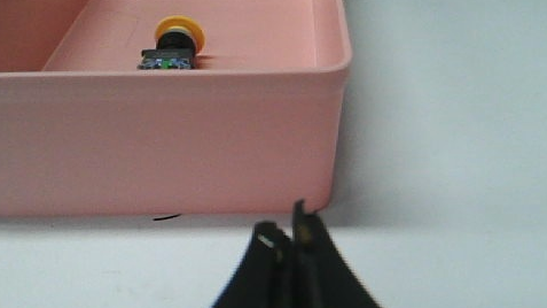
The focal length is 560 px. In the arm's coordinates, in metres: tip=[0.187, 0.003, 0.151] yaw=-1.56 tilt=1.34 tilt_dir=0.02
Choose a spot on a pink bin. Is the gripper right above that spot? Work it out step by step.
Pink bin: pixel (147, 123)
Spot straight below the gripper: below the image
Error right in the image ≈ -0.073 m
Error up in the image ≈ 0.147 m
Image right, in the arm's axes = (cos(yaw), sin(yaw)) = (cos(-1.56), sin(-1.56)) = (0.011, -1.000)
Image up, in the arm's axes = (-sin(yaw), cos(yaw)) = (1.000, 0.011)
Move = error right × image right + error up × image up = -0.073 × (0.011, -1.000) + 0.147 × (1.000, 0.011) = (0.146, 0.075) m
Goal = tip + move = (0.187, 0.003) + (0.146, 0.075) = (0.333, 0.078) m
Length of the move = √(0.146² + 0.075²) = 0.164 m
Lined up (within 0.02 m)? 0.164 ≥ 0.02, so no
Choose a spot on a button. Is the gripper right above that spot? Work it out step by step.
Button: pixel (177, 45)
Spot straight below the gripper: below the image
Error right in the image ≈ -0.088 m
Error up in the image ≈ 0.296 m
Image right, in the arm's axes = (cos(yaw), sin(yaw)) = (cos(-1.56), sin(-1.56)) = (0.011, -1.000)
Image up, in the arm's axes = (-sin(yaw), cos(yaw)) = (1.000, 0.011)
Move = error right × image right + error up × image up = -0.088 × (0.011, -1.000) + 0.296 × (1.000, 0.011) = (0.295, 0.091) m
Goal = tip + move = (0.187, 0.003) + (0.295, 0.091) = (0.482, 0.094) m
Length of the move = √(0.295² + 0.091²) = 0.309 m
Lined up (within 0.02 m)? 0.309 ≥ 0.02, so no
